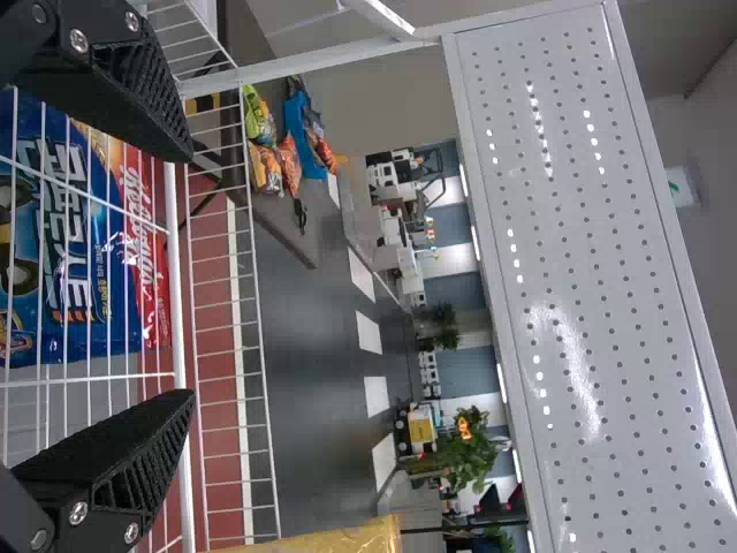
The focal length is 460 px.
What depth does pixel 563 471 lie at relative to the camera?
40.9cm

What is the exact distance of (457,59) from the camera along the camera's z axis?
1.634 ft

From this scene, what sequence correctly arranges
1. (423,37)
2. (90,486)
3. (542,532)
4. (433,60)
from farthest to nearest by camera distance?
(433,60), (423,37), (542,532), (90,486)

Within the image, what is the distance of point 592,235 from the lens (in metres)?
0.444

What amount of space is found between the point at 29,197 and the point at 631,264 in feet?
1.887

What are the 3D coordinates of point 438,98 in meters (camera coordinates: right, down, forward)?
(0.306, -0.834, 2.148)

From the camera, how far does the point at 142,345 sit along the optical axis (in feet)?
1.557

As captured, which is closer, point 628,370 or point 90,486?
point 90,486

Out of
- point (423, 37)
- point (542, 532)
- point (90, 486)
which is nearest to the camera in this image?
point (90, 486)

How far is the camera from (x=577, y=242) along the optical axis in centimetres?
44.5

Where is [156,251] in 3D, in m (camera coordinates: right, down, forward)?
(-0.243, -0.025, 0.506)

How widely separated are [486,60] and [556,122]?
0.104m

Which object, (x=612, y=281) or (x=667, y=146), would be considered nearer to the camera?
(x=612, y=281)

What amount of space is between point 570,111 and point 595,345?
24.0 centimetres

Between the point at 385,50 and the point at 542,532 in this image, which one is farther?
the point at 385,50

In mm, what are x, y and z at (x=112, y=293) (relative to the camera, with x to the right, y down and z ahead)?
(-263, 20, 454)

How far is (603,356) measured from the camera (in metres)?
0.423

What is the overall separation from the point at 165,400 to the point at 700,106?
2.794 meters

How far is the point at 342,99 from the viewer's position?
6.879 ft

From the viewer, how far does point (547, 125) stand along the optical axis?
1.540 ft

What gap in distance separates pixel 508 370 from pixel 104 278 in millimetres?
408

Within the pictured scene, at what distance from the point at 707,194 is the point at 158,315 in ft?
8.475

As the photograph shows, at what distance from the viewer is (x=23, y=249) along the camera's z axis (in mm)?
414
